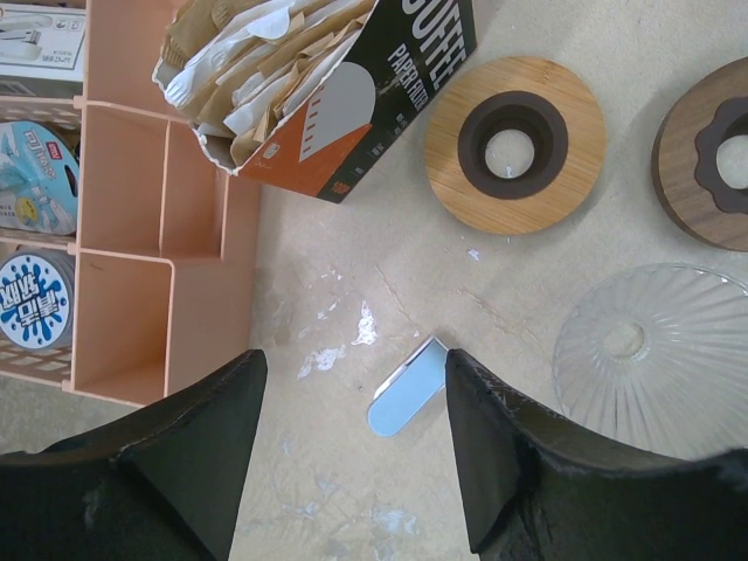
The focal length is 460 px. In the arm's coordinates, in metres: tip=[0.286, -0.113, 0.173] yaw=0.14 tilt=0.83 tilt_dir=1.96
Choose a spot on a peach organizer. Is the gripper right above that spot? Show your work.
Peach organizer: at (161, 248)
Going straight down, the gripper lands at: (426, 314)
Gap right in the picture ≈ -0.147 m
Gap up in the picture ≈ 0.043 m
Picture right, in the arm's axes = (cos(yaw), sin(yaw)) = (cos(0.14), sin(0.14)) = (0.990, 0.140)
Picture up, in the arm's axes = (-sin(yaw), cos(yaw)) = (-0.140, 0.990)
Move = gap right * picture right + gap up * picture up = -0.147 * (0.990, 0.140) + 0.043 * (-0.140, 0.990) = (-0.152, 0.022) m
Target = tip + move = (0.286, -0.113) + (-0.152, 0.022) = (0.134, -0.091) m
Distance to move = sqrt((-0.152)^2 + 0.022^2) = 0.154 m
Lined up (within 0.02 m)? 0.154 >= 0.02, so no
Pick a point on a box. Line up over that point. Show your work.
Box: at (42, 57)
Going straight down, the gripper lands at: (426, 314)
Gap right in the picture ≈ -0.238 m
Gap up in the picture ≈ 0.166 m
Picture right, in the arm's axes = (cos(yaw), sin(yaw)) = (cos(0.14), sin(0.14)) = (0.990, 0.140)
Picture up, in the arm's axes = (-sin(yaw), cos(yaw)) = (-0.140, 0.990)
Move = gap right * picture right + gap up * picture up = -0.238 * (0.990, 0.140) + 0.166 * (-0.140, 0.990) = (-0.259, 0.131) m
Target = tip + move = (0.286, -0.113) + (-0.259, 0.131) = (0.027, 0.018) m
Distance to move = sqrt((-0.259)^2 + 0.131^2) = 0.290 m
Lined up before the move (within 0.02 m)? 0.290 >= 0.02, so no
